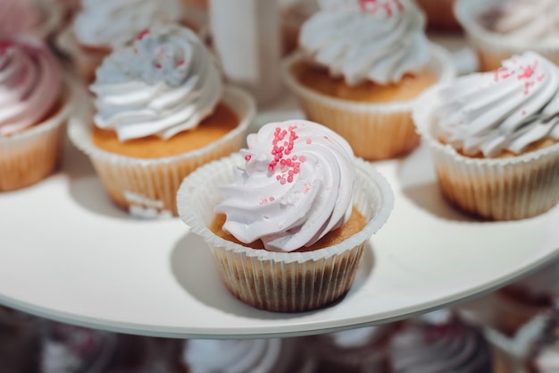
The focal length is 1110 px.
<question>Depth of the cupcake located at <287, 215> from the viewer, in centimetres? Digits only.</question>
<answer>36.8</answer>
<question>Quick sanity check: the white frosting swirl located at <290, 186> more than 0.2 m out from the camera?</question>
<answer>yes</answer>
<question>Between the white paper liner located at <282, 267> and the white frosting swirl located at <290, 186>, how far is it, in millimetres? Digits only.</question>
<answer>27</answer>
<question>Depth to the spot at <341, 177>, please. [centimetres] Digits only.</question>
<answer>37.7</answer>
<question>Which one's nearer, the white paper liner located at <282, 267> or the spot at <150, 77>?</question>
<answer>white paper liner located at <282, 267></answer>
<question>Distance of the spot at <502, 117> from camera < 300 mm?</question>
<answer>no</answer>
